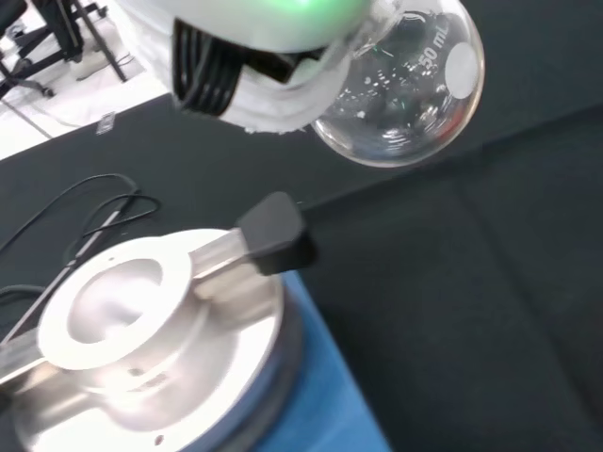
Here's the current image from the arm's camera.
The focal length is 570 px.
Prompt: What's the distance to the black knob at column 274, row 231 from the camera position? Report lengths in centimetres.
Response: about 26.6 centimetres

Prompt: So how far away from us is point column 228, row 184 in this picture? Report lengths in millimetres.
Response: about 534 millimetres

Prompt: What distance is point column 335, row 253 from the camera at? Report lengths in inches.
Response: about 16.5 inches

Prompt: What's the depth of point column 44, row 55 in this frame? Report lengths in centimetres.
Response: about 314.8 centimetres

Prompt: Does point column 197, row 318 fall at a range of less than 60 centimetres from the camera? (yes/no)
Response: yes

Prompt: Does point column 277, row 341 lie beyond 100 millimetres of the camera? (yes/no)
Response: yes

